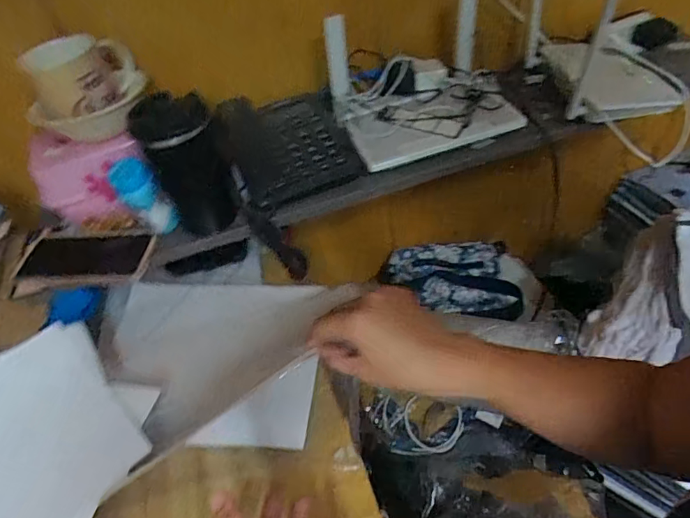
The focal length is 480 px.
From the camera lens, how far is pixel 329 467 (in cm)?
43.2

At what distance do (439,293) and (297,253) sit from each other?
42.3cm

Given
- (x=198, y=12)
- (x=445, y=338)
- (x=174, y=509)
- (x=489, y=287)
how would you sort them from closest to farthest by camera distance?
(x=445, y=338)
(x=174, y=509)
(x=198, y=12)
(x=489, y=287)

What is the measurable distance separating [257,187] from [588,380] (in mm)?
416

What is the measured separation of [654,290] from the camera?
70.0 cm

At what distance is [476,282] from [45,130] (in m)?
0.803

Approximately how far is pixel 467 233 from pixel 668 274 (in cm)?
51.4

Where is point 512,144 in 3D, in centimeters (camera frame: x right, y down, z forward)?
(23.5, -16.1, 67.1)

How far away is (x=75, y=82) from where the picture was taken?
0.515m

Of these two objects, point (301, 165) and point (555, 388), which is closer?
point (555, 388)

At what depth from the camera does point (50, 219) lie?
2.012ft

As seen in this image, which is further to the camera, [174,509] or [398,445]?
[398,445]

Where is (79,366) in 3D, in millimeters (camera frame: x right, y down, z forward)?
(-271, 109, 488)

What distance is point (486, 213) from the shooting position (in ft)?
3.750

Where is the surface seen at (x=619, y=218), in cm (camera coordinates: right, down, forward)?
(63.1, -9.2, 109.8)

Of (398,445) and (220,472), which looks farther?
(398,445)

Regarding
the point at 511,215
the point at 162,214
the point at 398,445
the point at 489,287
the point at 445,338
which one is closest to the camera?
the point at 445,338

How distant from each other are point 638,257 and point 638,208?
0.348 m

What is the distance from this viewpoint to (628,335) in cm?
65.5

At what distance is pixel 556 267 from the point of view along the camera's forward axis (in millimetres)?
1262

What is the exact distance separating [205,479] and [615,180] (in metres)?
1.070

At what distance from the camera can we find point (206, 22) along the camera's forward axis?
713mm

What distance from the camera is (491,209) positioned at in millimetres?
1121
